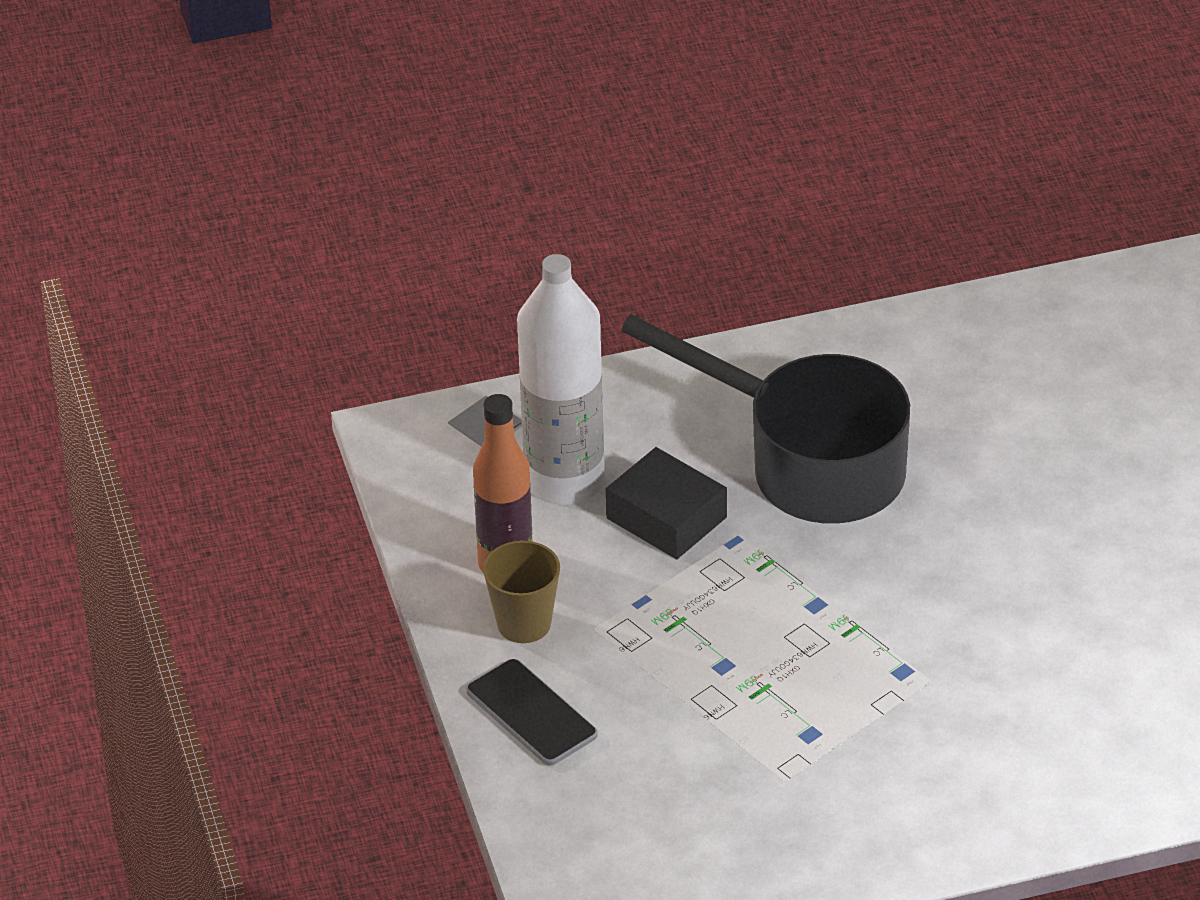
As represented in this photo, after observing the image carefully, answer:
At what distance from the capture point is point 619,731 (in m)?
5.195

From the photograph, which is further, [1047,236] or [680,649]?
[1047,236]

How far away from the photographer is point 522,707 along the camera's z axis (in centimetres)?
521.1

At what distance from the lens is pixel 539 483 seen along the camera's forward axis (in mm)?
5429

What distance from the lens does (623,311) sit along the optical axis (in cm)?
656.6

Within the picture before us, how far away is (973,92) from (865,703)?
6.023 ft

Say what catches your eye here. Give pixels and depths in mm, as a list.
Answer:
- pot [814, 428]: 5511 mm
- bottle [561, 388]: 5319 mm

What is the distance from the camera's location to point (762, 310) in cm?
656.1

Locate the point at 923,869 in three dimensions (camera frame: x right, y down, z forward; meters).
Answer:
(0.326, 0.423, 5.049)

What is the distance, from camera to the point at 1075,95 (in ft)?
22.517

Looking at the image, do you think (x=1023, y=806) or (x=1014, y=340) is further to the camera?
(x=1014, y=340)

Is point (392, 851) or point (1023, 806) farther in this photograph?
point (392, 851)

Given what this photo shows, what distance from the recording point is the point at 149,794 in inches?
208.90

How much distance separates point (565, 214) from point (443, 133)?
24.0 centimetres

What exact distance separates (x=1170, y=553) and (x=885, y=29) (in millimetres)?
1767

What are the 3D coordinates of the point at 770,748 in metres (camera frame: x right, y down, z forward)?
(0.176, 0.308, 5.172)

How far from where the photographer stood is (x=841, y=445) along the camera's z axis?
5.490m

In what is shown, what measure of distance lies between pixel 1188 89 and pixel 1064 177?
0.256m
